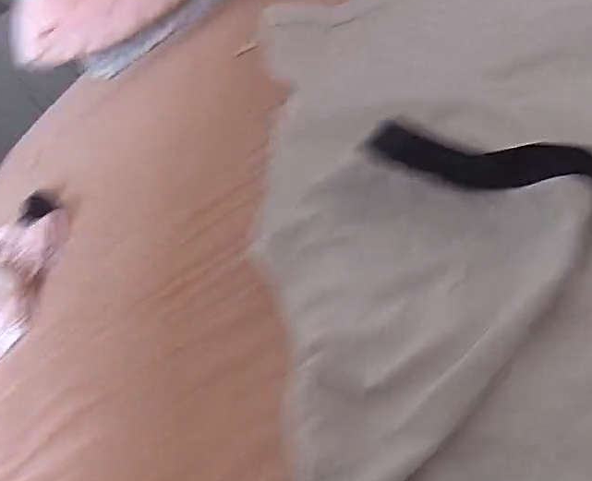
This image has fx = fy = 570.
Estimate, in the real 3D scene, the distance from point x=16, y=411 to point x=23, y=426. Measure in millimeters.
It comes to 13 millimeters.
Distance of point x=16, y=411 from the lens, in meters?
It's 0.219 meters away.
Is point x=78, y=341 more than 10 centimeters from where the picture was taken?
yep
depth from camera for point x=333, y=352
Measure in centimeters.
Looks like 16.5 centimeters.
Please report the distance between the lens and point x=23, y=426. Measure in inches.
Close to 8.3 inches.
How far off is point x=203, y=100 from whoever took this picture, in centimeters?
It's 38.7 centimeters away.
